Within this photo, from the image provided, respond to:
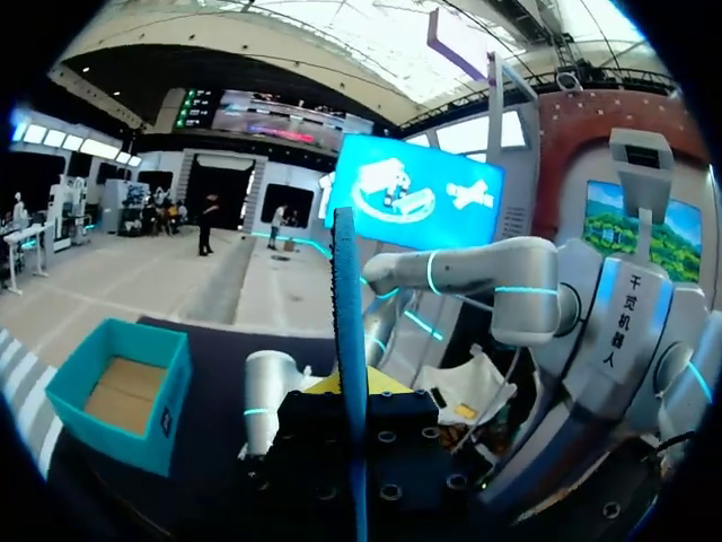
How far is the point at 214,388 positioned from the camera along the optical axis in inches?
20.70

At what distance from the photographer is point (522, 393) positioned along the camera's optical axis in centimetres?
143.2

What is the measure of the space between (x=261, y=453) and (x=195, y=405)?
328 millimetres

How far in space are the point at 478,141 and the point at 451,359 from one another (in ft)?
8.626

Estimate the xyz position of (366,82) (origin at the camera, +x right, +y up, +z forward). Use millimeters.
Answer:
(158, 4438, 4164)

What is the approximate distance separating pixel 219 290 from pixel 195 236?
146.93 inches

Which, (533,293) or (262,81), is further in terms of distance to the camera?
(262,81)

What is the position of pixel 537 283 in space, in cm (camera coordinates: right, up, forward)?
(28.6, -1.2, 30.5)

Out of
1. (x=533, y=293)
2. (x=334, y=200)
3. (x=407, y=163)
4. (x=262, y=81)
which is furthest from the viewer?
(x=262, y=81)

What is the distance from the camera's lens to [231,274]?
3766 millimetres

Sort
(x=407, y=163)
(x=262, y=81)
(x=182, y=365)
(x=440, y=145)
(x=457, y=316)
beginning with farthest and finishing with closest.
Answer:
(x=262, y=81), (x=440, y=145), (x=457, y=316), (x=407, y=163), (x=182, y=365)

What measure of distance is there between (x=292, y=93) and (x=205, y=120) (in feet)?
8.606

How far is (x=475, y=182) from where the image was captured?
4.029 feet

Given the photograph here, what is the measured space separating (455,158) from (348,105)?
18.418 ft

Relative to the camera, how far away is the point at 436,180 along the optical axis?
127.8cm

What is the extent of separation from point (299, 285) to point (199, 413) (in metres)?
3.876

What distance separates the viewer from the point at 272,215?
6795mm

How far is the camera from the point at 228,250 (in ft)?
16.893

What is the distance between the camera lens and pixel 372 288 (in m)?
0.641

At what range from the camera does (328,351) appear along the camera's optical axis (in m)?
0.920

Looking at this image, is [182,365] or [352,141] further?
[352,141]

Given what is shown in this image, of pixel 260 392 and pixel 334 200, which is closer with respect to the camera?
pixel 260 392

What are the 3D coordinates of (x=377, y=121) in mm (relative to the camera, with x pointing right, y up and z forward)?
(503, 4292, 5613)
